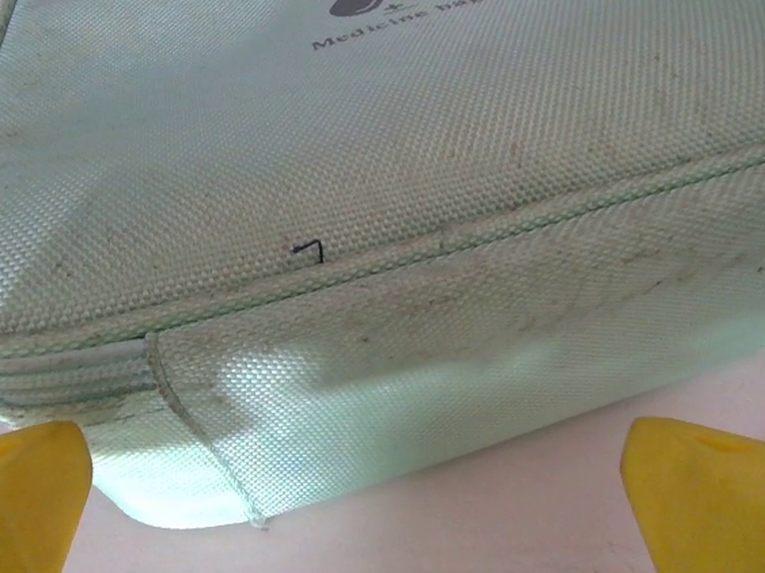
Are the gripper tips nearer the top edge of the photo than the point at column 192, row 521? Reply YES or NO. YES.
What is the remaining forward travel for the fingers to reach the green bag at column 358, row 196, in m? 0.030 meters in the pointing direction.
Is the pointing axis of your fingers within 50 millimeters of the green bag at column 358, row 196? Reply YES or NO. YES
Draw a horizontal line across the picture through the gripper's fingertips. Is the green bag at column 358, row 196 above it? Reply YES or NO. YES.
